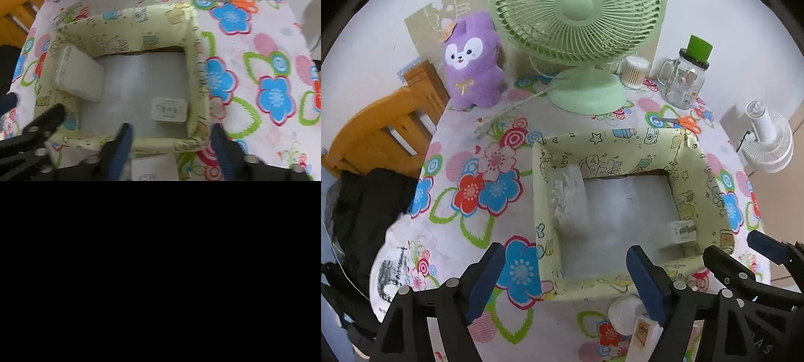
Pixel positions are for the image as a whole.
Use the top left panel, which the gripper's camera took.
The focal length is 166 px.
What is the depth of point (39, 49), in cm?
30.4
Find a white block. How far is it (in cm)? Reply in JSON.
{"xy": [79, 75], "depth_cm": 19.6}
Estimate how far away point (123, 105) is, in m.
0.238
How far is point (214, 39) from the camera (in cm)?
27.6
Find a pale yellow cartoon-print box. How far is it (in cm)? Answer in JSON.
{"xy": [129, 18], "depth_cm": 18.7}
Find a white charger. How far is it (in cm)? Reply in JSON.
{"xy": [170, 108], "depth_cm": 18.6}
